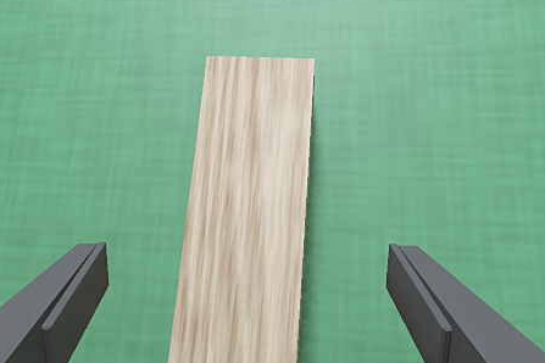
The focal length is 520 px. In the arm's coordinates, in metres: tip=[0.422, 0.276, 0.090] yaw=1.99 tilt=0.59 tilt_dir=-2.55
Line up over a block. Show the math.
Block: at (245, 227)
Spot straight below the gripper: (251, 268)
Gap right in the image ~ -0.001 m
Gap up in the image ~ 0.012 m
Image right, in the arm's axes = (cos(yaw), sin(yaw)) = (cos(1.99), sin(1.99)) = (-0.407, 0.913)
Image up, in the arm's axes = (-sin(yaw), cos(yaw)) = (-0.913, -0.407)
Move = gap right * image right + gap up * image up = -0.001 * (-0.407, 0.913) + 0.012 * (-0.913, -0.407) = (-0.011, -0.006) m
Goal = tip + move = (0.422, 0.276) + (-0.011, -0.006) = (0.411, 0.270) m
Length of the move = sqrt((-0.011)**2 + (-0.006)**2) = 0.013 m
Already lined up (within 0.02 m)? 0.013 < 0.02, so yes
